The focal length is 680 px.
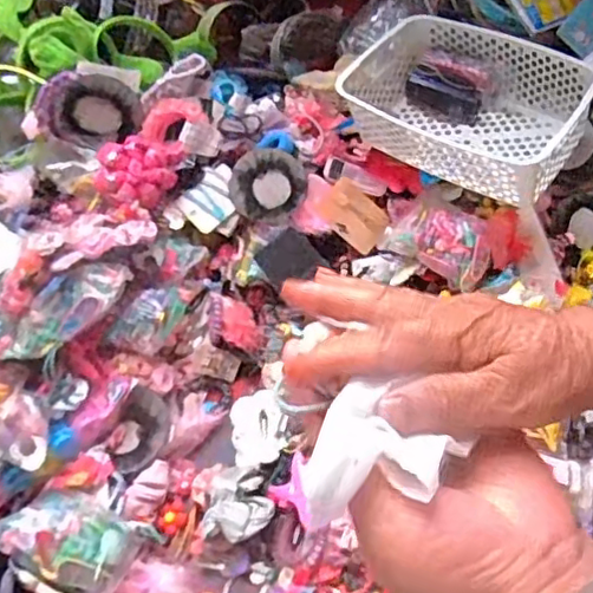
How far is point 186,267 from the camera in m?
0.91

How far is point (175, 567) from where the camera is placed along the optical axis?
0.84m

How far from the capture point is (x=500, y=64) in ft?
2.75

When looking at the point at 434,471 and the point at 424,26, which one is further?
the point at 424,26

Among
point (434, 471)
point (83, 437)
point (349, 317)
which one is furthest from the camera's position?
point (83, 437)

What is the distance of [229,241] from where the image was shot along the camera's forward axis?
927 mm

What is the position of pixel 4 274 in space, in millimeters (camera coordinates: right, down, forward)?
(-296, -34, 829)

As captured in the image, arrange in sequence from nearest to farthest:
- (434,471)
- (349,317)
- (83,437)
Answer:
(434,471) → (349,317) → (83,437)

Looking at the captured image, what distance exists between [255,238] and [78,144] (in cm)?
23.5

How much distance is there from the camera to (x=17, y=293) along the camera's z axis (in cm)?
83.1

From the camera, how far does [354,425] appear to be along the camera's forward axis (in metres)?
0.29

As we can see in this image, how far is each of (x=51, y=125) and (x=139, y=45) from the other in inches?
7.02

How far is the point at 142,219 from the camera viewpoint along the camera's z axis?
34.36 inches

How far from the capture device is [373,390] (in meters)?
0.30

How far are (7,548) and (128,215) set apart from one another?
0.35m

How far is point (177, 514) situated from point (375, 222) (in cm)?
40.5

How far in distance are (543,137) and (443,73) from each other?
0.543ft

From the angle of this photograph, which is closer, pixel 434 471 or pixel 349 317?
pixel 434 471

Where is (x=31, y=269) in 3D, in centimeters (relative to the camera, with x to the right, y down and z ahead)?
(-27.1, -3.9, 82.9)

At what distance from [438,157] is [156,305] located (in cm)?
38.1

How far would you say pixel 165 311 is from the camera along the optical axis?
2.906ft

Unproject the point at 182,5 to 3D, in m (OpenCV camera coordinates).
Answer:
(-0.162, -0.434, 1.017)
